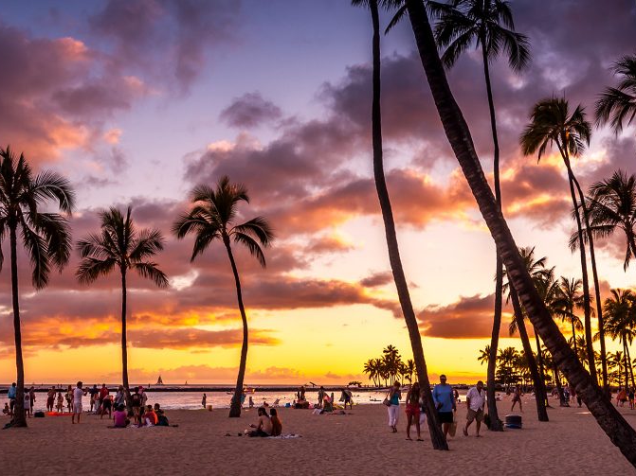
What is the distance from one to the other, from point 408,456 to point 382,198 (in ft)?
22.8

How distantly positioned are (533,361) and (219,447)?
584 inches

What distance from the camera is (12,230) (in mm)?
25502

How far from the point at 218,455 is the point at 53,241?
13.7 metres

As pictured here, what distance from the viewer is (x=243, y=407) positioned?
5670 cm

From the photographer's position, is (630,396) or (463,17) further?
(630,396)

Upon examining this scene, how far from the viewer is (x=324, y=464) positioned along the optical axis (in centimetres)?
1518

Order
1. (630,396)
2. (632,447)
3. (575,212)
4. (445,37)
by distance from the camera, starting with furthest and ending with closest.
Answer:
(630,396)
(575,212)
(445,37)
(632,447)

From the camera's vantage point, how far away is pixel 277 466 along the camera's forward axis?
1481 centimetres

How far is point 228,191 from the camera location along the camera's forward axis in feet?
112

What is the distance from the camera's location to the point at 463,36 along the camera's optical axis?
25482mm

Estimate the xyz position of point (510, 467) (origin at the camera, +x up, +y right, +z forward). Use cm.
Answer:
(-493, 412, 1436)

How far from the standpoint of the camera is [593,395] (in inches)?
337

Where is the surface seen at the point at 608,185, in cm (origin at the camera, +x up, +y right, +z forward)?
(318, 1766, 4089)

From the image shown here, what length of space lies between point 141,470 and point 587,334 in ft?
116

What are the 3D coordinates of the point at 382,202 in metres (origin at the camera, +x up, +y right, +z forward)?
(0.99, 1.82, 18.91)

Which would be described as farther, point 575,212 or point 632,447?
point 575,212

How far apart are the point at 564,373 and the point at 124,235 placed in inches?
1322

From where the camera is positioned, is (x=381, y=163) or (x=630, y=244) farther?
(x=630, y=244)

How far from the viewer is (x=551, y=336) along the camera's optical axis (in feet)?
29.0

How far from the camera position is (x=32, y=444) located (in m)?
19.5

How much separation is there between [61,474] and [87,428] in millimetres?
14299

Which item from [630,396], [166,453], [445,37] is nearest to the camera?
[166,453]
